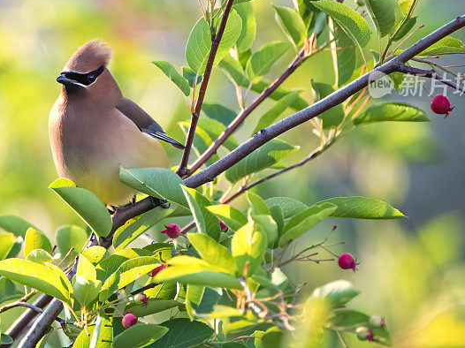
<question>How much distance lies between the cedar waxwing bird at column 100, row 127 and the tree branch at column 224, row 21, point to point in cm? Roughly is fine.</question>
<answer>16</answer>
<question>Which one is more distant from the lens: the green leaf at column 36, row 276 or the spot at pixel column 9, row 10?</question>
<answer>spot at pixel column 9, row 10</answer>
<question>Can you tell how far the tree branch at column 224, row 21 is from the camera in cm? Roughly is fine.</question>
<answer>61</answer>
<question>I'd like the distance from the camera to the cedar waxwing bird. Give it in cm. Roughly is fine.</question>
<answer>74</answer>
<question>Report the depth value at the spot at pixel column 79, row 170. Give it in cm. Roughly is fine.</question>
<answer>73</answer>
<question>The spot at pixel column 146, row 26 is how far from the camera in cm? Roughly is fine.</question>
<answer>104</answer>
